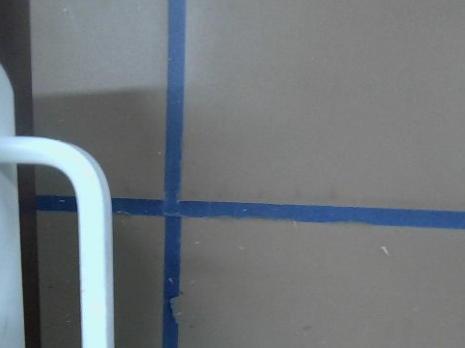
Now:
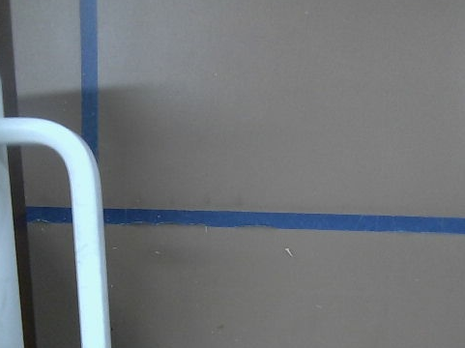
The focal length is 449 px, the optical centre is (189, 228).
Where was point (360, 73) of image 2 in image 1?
out of view
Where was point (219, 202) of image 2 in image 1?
[310, 196]
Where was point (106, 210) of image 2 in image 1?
[189, 203]
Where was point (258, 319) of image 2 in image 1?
[348, 321]
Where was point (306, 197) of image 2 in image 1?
[407, 192]
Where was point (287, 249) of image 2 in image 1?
[383, 248]
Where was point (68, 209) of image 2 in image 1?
[149, 201]
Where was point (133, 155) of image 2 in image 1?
[219, 145]
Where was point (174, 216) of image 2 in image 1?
[261, 209]
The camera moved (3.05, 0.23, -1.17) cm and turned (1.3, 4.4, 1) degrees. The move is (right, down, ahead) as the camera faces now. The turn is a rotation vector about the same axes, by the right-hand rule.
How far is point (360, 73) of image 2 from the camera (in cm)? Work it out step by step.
Match in image 1: out of view, so can't triangulate
Depth ≈ 26.1 cm
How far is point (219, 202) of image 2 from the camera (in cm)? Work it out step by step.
Match in image 1: (310, 196)
Lens distortion: small
With the camera's turn undone = (310, 196) rotated by (-1.3, -4.4, -1) degrees = (273, 205)
Parallax in x = 273 - 219 = 54 px
Pixels from centre = 273 - 189 = 84 px
Depth = (focal length · move right - pixels from centre · move ahead) / parallax = (449 · 3.05 - 84 · (-1.17)) / 54 = (1369.45 - (-98.28)) / 54 = 1467.73 / 54 = 27.2 cm
